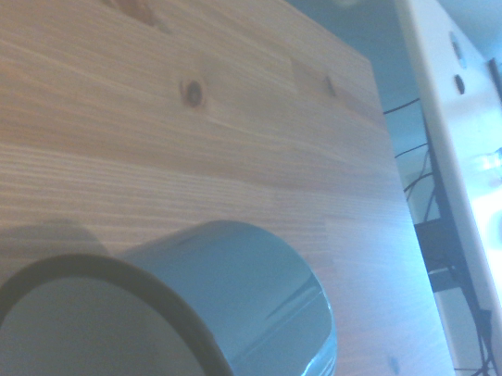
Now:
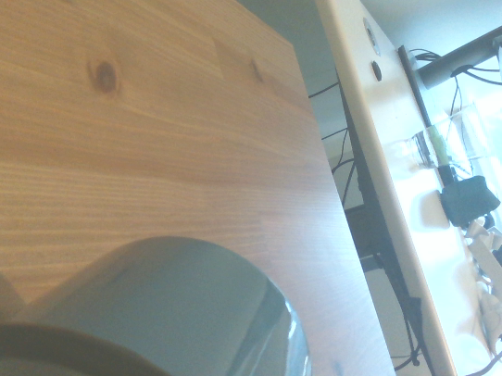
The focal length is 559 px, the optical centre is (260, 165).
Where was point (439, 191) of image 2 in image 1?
out of view
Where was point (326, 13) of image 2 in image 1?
[408, 28]
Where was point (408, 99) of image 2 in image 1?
[496, 112]
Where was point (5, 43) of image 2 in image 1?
[117, 68]
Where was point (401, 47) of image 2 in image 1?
[492, 60]
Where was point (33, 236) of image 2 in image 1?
[132, 220]
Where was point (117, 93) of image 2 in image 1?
[202, 107]
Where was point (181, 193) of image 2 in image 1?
[253, 193]
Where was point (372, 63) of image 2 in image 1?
[456, 76]
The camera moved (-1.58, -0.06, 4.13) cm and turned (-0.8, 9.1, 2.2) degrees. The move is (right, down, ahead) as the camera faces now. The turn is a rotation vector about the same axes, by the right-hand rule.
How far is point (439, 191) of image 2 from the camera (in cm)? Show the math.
In image 1: out of view, so can't triangulate
Depth by eye ≈ 95.2 cm
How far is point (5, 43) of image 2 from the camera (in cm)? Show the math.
In image 1: (117, 68)
Lens distortion: small
With the camera's turn undone = (117, 68) rotated by (0.8, -9.1, -2.2) degrees = (13, 62)
Parallax in y = 62 - 43 = 19 px
Pixels from centre = 62 - 165 = -103 px
Depth = (focal length * move down - pixels from centre * move ahead) / parallax = (559 * (-0.06) - (-103) * 4.13) / 19 = (-33.54 - (-425.39)) / 19 = 391.85 / 19 = 20.6 cm
